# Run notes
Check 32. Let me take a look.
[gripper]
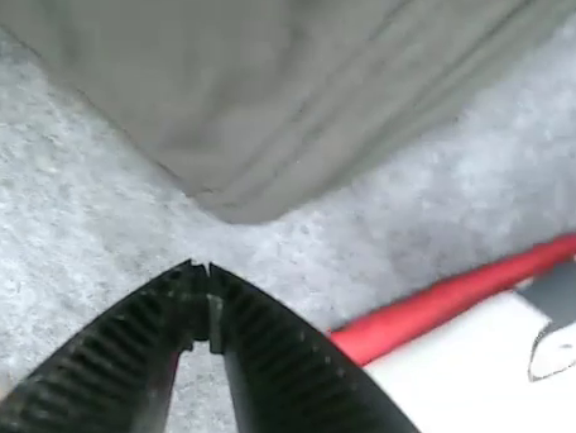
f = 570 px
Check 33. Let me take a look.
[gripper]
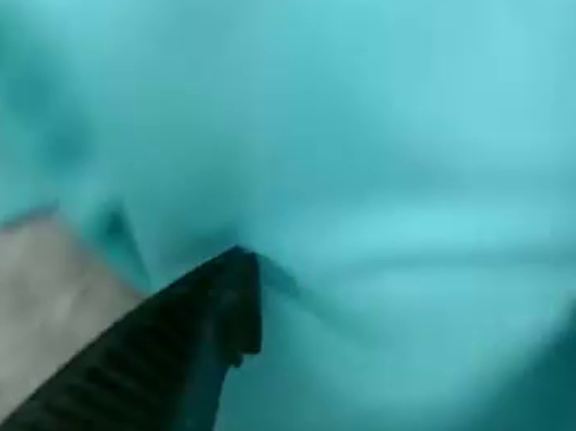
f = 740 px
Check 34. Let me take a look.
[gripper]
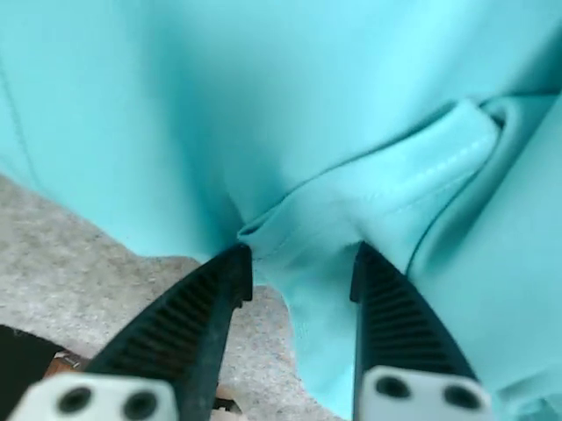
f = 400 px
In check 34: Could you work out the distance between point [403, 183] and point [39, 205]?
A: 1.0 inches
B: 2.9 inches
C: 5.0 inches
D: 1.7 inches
C
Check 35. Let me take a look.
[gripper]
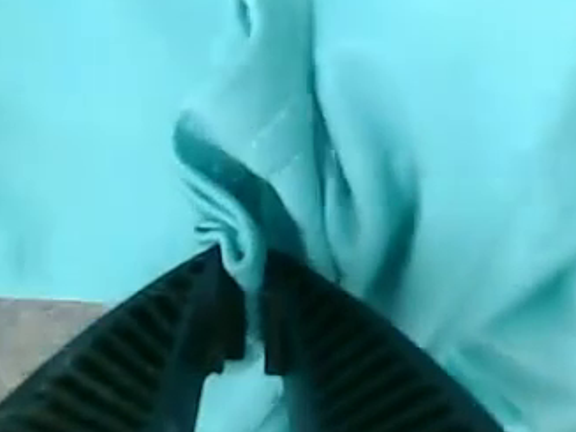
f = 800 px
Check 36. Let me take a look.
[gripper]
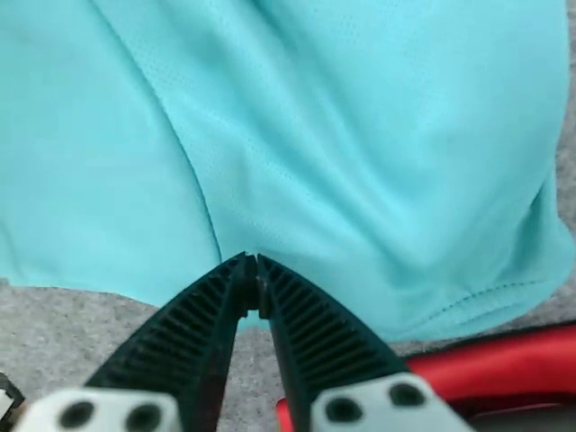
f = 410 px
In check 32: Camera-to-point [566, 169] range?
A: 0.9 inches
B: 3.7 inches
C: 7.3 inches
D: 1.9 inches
C
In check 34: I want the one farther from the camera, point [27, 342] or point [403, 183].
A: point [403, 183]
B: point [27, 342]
B
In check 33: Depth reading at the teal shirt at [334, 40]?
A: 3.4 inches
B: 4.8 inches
B
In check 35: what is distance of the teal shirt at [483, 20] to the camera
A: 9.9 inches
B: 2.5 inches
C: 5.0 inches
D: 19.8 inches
C
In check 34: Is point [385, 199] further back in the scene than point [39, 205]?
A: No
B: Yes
A
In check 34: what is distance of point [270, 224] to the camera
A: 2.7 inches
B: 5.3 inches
B
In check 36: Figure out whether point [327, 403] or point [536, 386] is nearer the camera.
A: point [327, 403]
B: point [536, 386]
A
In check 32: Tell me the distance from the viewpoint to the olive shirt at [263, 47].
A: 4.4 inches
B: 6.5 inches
B
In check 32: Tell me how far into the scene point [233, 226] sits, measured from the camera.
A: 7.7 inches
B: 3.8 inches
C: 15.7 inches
A
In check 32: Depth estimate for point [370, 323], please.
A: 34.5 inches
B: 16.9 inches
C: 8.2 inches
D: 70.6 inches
C
